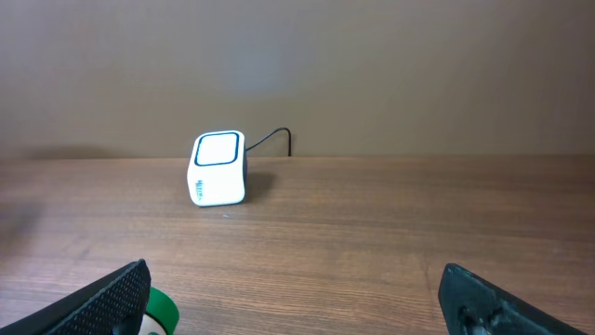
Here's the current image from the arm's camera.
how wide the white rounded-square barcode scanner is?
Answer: 9.3 centimetres
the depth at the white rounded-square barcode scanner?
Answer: 48.3 centimetres
